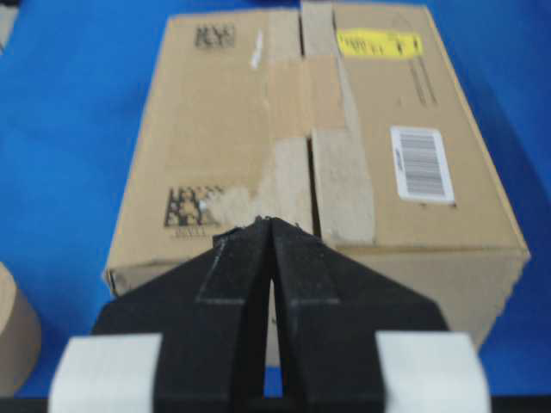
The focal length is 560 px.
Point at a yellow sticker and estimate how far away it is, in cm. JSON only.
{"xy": [356, 42], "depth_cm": 40.2}
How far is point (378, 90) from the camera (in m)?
0.367
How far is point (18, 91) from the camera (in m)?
0.576
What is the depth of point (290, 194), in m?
0.306
